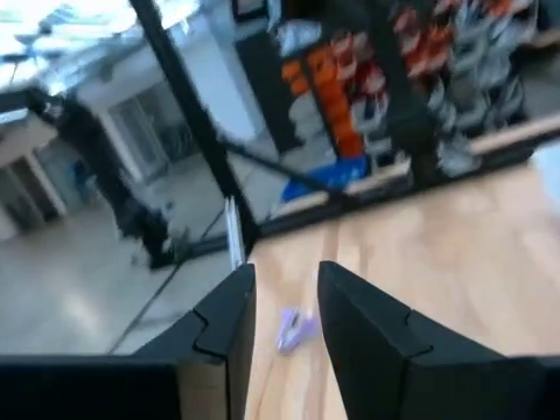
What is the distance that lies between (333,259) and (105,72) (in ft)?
15.83

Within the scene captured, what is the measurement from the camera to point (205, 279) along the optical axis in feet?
9.05

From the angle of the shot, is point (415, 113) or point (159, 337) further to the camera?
point (415, 113)

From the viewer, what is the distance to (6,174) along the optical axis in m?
4.45

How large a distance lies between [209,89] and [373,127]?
296.6cm

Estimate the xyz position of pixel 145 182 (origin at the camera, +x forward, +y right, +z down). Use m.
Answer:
(5.018, -1.848, -0.375)

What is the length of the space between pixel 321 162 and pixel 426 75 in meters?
0.94

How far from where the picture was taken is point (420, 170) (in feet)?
2.26

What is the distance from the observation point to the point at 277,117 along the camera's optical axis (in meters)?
3.72

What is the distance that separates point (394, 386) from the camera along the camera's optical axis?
0.207ft

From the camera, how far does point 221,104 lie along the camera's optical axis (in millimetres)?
4791

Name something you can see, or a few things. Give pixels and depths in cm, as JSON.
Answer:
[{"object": "lilac remover", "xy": [293, 330], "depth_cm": 46.1}]

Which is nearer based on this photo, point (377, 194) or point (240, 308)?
point (240, 308)

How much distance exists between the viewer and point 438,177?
68.6 cm

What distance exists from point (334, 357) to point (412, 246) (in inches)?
19.45

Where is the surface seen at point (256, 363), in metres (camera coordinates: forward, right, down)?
(0.455, -0.030, 0.186)

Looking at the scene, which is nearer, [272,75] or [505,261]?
[505,261]

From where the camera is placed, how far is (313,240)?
700 millimetres
